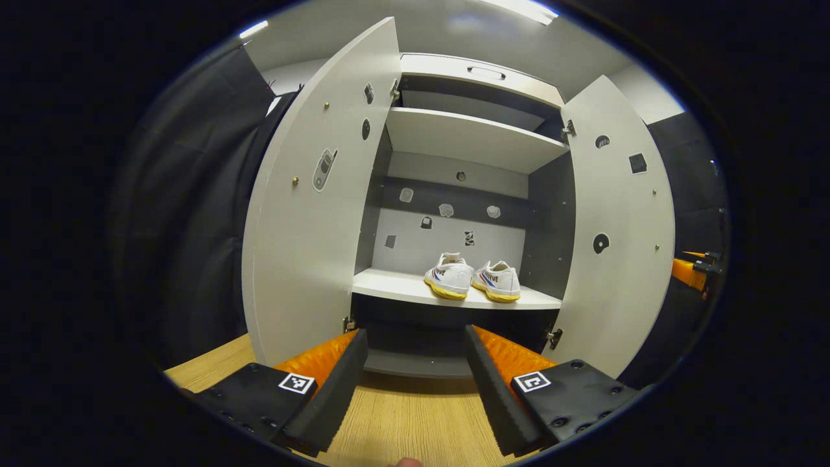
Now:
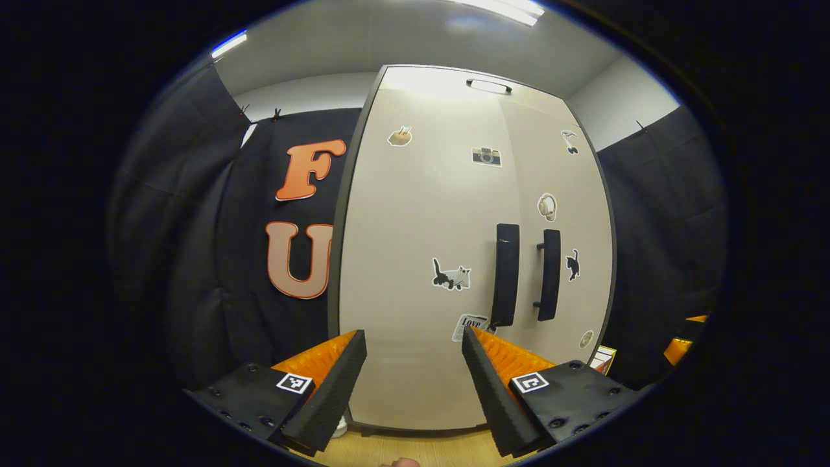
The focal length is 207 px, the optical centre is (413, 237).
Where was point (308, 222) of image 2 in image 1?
hidden
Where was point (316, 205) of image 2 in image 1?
hidden
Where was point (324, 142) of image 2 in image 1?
hidden
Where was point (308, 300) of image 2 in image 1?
hidden
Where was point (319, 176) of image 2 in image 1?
hidden
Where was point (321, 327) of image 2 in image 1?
hidden
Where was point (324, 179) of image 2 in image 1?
hidden
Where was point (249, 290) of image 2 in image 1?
hidden
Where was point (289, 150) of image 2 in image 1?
hidden
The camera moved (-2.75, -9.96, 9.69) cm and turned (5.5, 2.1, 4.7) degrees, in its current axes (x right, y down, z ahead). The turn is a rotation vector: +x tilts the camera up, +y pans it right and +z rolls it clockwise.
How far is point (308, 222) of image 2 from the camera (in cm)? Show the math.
Same point in image 1: hidden, so can't triangulate
Estimated depth ≈ 71.2 cm
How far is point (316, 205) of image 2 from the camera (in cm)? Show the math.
Same point in image 1: hidden, so can't triangulate
Estimated depth ≈ 72.9 cm
